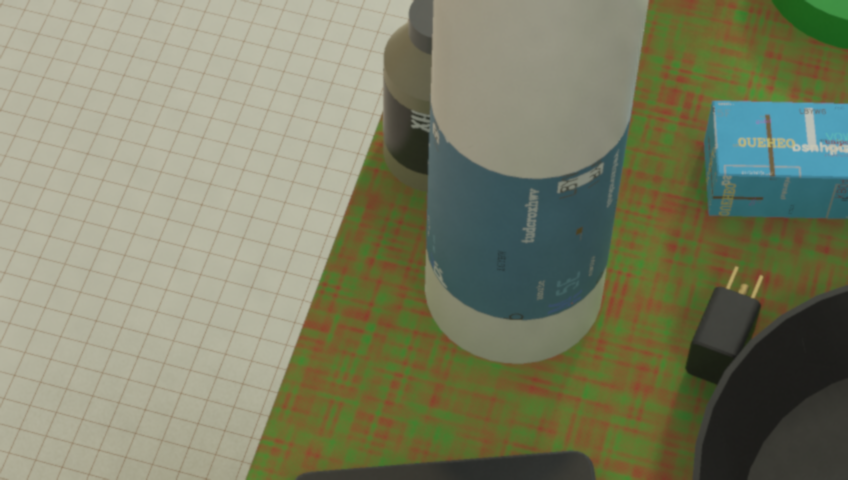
distance from camera to the charger seen at (723, 330) (centimetres):
103.4
est. distance the charger seen at (723, 330) to the point at (487, 289) (centimetres):
11.7
the point at (487, 289) distance from viewpoint (centimetres):
100.8
camera range to the point at (587, 311) (centimetres):
104.8
the point at (485, 204) observed depth (centimetres):
95.3
range to the point at (736, 326) (centimetres):
103.5
estimated depth of the point at (787, 465) (centimetres):
102.4
